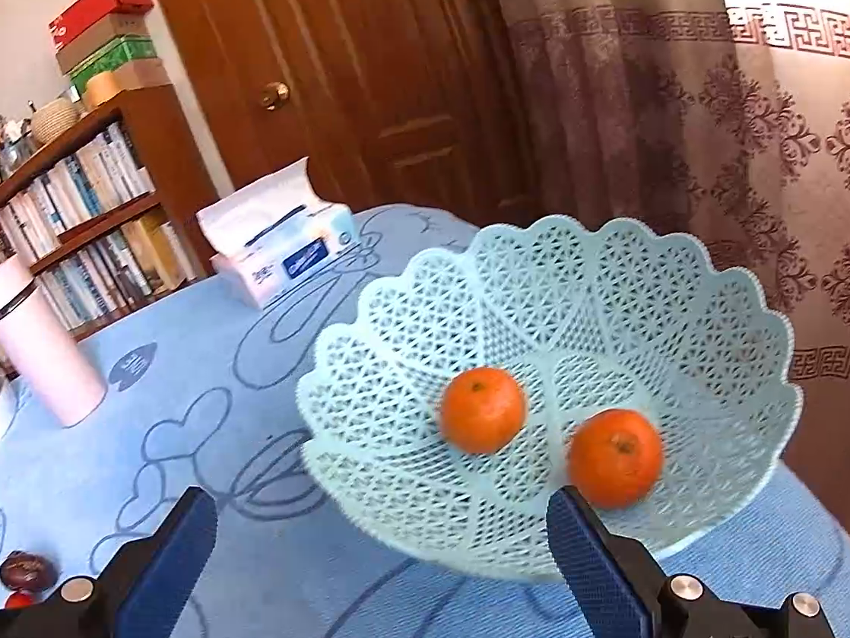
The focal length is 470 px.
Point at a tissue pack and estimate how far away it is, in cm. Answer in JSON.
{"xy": [274, 234], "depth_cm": 41.6}
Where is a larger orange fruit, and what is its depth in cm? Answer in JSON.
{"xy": [481, 413], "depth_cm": 19.2}
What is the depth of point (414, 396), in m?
0.24
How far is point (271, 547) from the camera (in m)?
0.20
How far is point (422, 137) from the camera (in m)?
1.06
